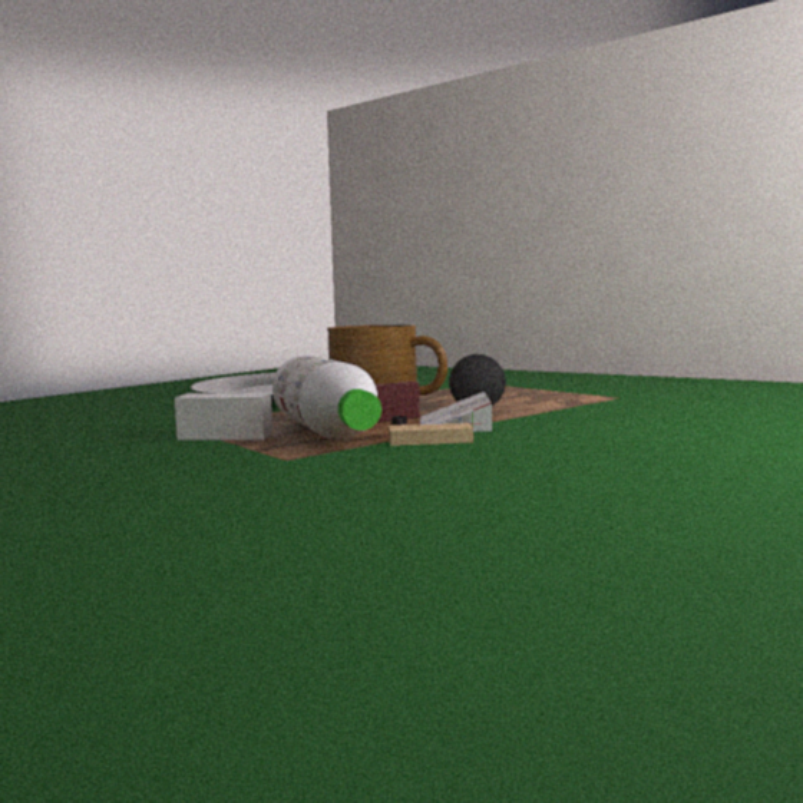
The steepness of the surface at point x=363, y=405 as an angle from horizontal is 90 deg.
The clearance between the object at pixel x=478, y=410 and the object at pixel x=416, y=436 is 2.3 cm.
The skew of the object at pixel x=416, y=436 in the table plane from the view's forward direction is 86 deg.
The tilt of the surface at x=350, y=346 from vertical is 0 deg.
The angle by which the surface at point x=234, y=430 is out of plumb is 0 deg.
